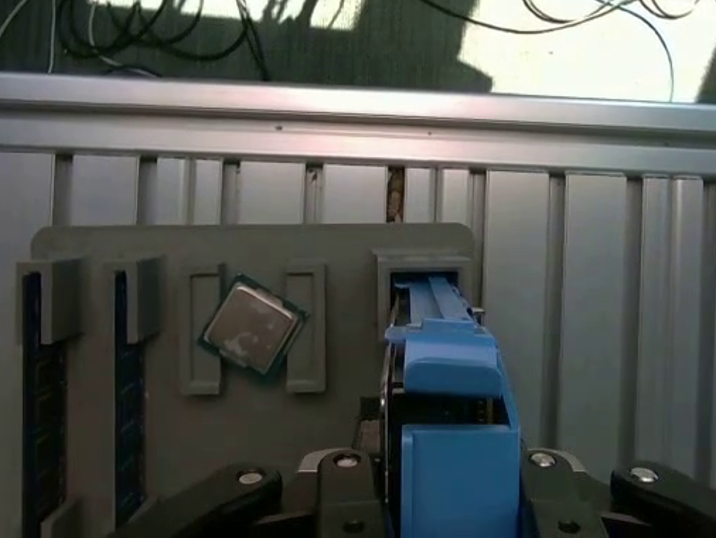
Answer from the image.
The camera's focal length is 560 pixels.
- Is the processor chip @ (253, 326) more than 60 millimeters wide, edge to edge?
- no
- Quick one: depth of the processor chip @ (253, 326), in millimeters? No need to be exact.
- 249 millimeters from the camera.
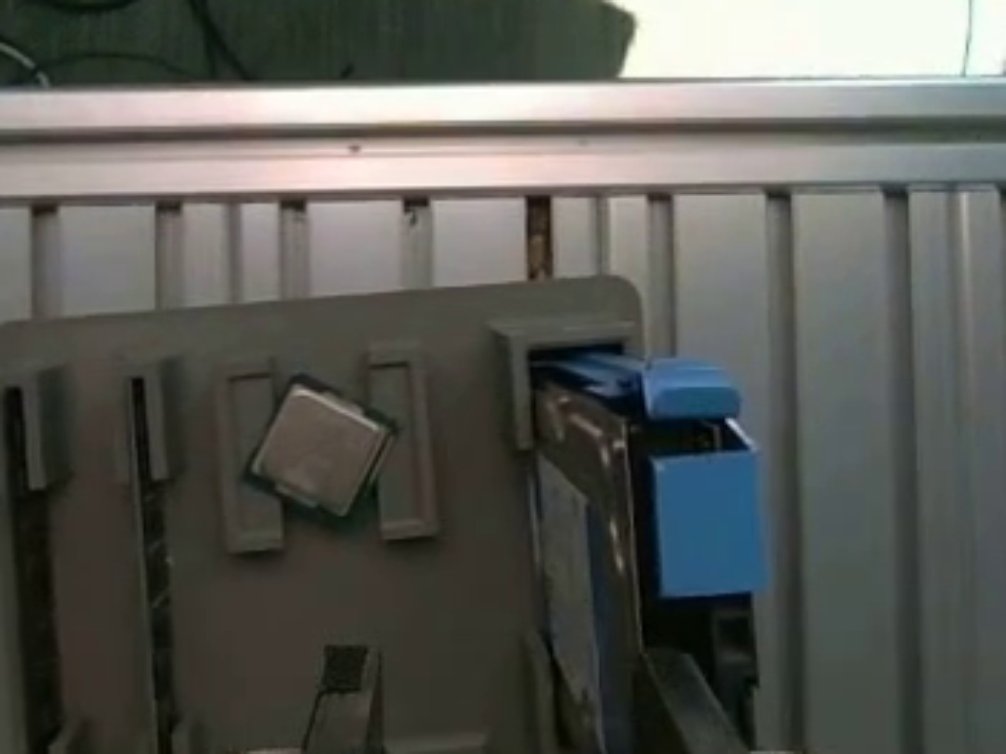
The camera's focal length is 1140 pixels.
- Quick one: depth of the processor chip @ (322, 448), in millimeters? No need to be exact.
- 346 millimeters from the camera.
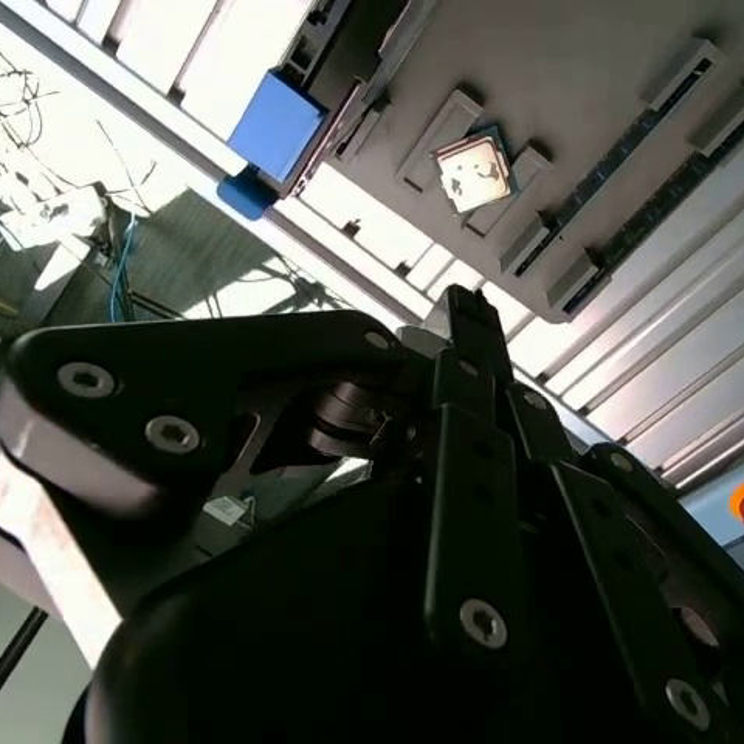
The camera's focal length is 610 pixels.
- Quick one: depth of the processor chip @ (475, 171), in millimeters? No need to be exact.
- 325 millimeters from the camera.
